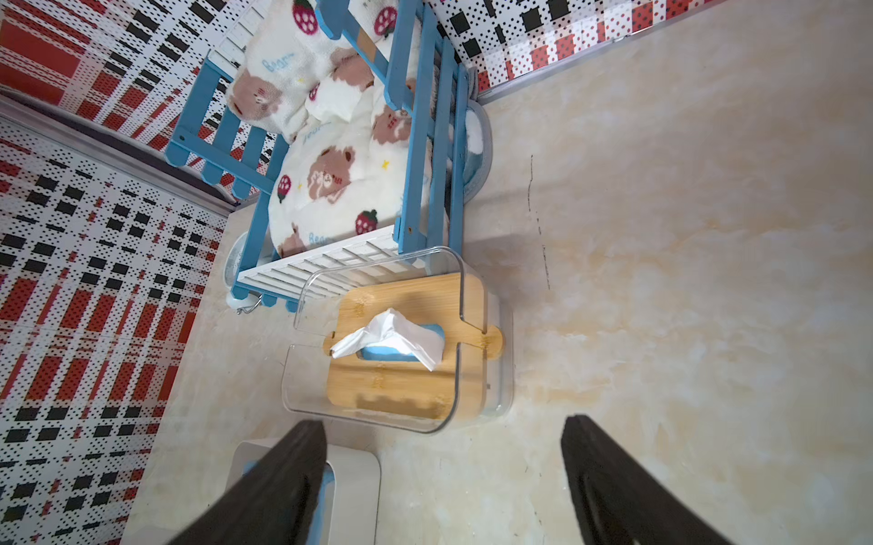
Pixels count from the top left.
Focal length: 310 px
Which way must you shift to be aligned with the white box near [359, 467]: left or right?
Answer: left
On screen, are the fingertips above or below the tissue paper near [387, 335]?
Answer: below
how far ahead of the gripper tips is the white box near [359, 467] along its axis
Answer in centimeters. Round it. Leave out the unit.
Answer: 13
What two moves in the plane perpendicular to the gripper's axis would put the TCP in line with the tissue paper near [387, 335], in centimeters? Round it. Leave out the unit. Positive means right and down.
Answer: -4, 7
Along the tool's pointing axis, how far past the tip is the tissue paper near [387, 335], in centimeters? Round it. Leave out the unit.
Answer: 13
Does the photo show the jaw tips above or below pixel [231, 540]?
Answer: above
